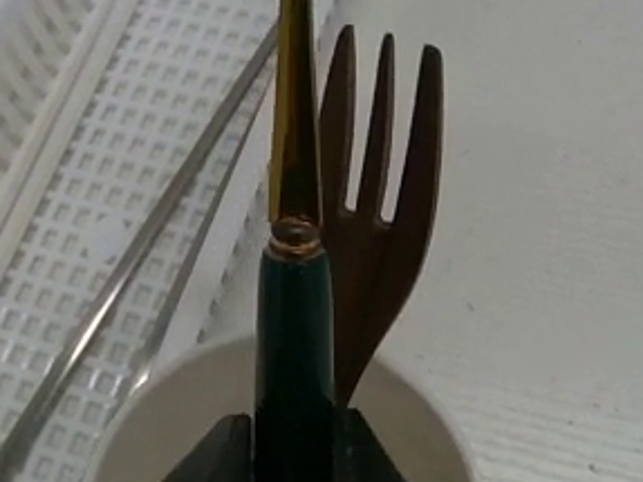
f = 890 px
Input: How far back from the lens is the surface at (294, 375)?
Output: About 128 mm.
Input: Is the surface at (514, 41) nearer the camera than the surface at (196, 323) is? True or false?
Output: False.
Input: In the actual world, the surface at (514, 41) is how far from the surface at (572, 467)?
Output: About 141 mm.
Input: Give me the direct distance from the surface at (294, 375) to the surface at (550, 379).
Output: About 137 mm.
Input: Please estimate how far the surface at (216, 3) lies from the surface at (196, 323).
Output: About 138 mm.
Input: camera to the surface at (54, 249) distance pls
Output: About 275 mm.
Input: the depth at the surface at (550, 379)?
Output: About 246 mm.
